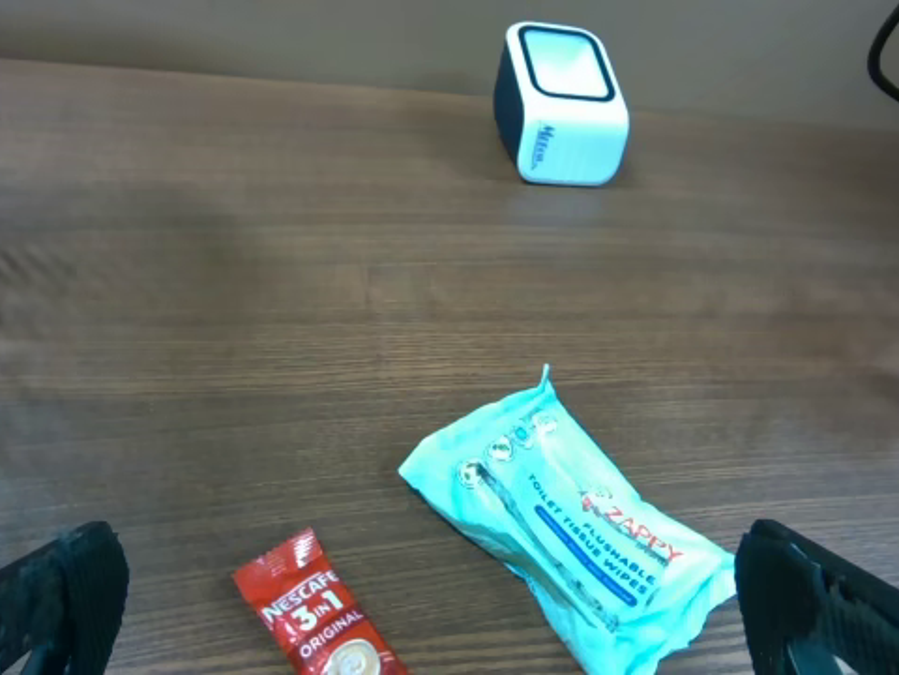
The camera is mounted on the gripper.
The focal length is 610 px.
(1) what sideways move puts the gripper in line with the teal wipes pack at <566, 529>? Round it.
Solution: To line the gripper up with the teal wipes pack at <566, 529>, it needs to move 5 centimeters right.
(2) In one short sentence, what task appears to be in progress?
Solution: The gripper appears to be positioned to pick up an item from the wooden surface.
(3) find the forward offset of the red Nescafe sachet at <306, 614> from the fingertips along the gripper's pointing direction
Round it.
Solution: Counting only the direction the gripper points, the red Nescafe sachet at <306, 614> is ahead of the jaw tips by 8 centimeters.
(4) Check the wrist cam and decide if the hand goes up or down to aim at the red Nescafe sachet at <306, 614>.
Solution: For the jaws to point directly at the red Nescafe sachet at <306, 614>, the camera frame direction is down.
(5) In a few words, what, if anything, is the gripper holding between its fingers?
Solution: Nothing appears to be held.
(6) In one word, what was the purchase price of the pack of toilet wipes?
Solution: Unknown
